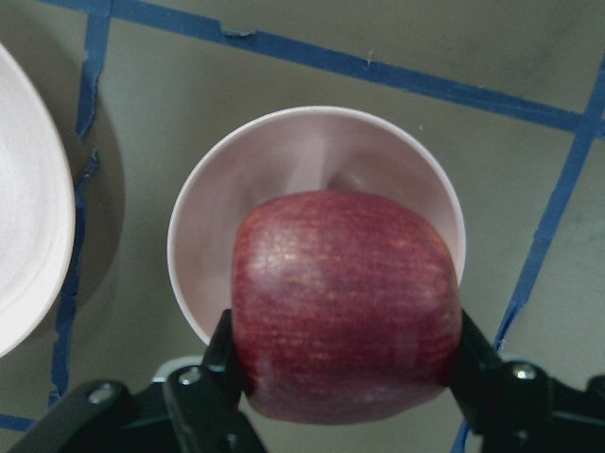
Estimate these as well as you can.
**Which one's nearer, the spot at <97, 289> or the spot at <45, 59>?**
spot at <45, 59>

**Q: distance between the spot at <187, 404> and the spot at <45, 59>? I need it in inches. Round it. Just the number.**
7

**Which one is closer to the lens, the spot at <187, 404> or the spot at <20, 245>, in this image?**
spot at <187, 404>

**Estimate depth: the spot at <60, 293>. I need it in inches. Round it. Just the number.**
9

**What is the Euclidean distance between the spot at <148, 328> and the spot at <20, 245>? I need it in inches. Round it. Just the number.**
3

**depth from camera for the spot at <148, 328>
I need it in inches. Round it. Just the number.**
10

**does the camera sit more than 3 inches from the spot at <561, 396>**
Yes.

**Can you measure the spot at <561, 396> to the spot at <60, 293>? I need it in inches. Round it. Just the number.**
9

